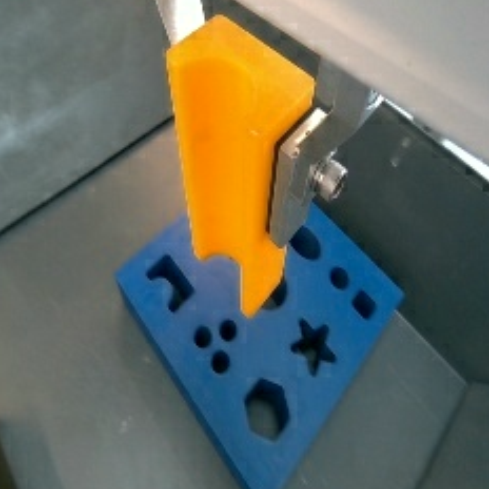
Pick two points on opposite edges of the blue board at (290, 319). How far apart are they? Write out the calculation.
True span ≈ 24.1 cm
Endpoints: (182, 390), (375, 265)
Apparent span = √((375 - 182)² + (390 - 265)²) = 230 px
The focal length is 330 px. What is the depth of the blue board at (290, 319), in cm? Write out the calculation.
Distance = focal length × true span / apparent span = 330 × 24.1 / 230 = 34.6 cm
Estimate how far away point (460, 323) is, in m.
0.362
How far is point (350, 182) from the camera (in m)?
0.406
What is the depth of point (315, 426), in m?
0.301
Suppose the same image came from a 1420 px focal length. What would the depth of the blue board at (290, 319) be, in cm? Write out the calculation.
Distance = focal length × true span / apparent span = 1420 × 24.1 / 230 = 148.8 cm
